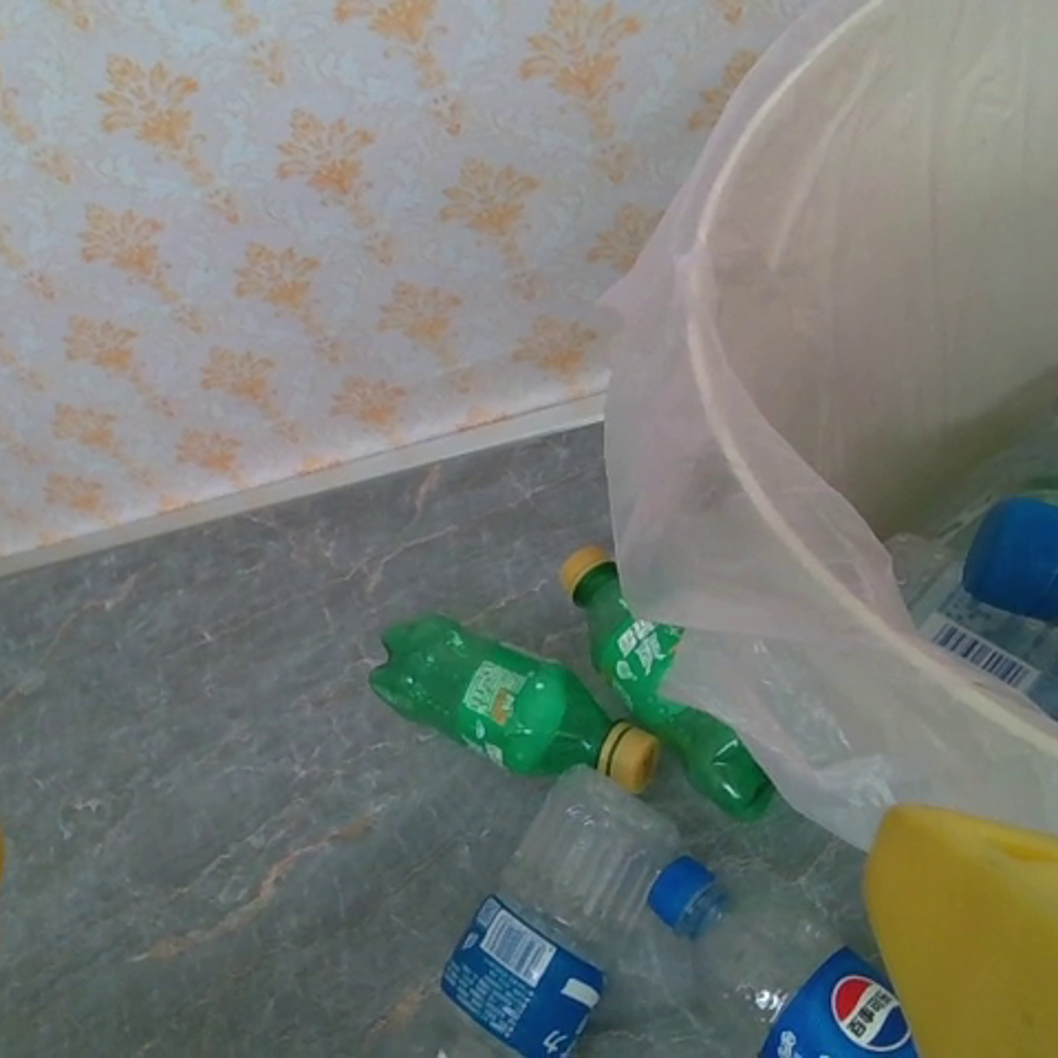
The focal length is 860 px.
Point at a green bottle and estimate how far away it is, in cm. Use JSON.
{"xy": [516, 706], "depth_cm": 43.3}
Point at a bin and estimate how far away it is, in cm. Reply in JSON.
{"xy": [882, 270], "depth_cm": 29.0}
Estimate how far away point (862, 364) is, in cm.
30.9
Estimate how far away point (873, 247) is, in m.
0.282
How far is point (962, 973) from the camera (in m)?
0.078
